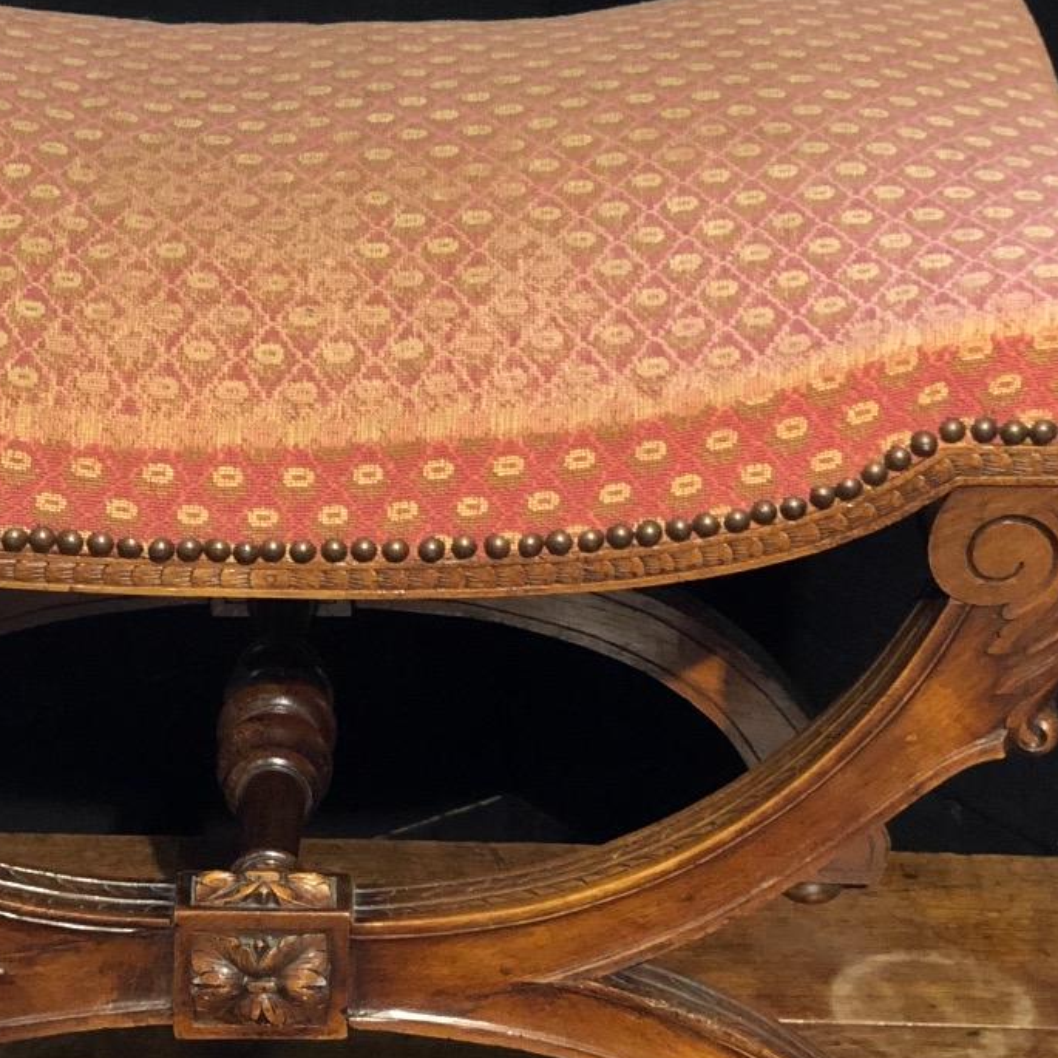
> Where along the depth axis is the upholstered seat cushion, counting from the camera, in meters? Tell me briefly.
Somewhere near 1.49 m.
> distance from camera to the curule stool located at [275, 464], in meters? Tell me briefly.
About 1.45 m from the camera.
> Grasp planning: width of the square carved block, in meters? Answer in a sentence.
My estimate is 0.06 m.
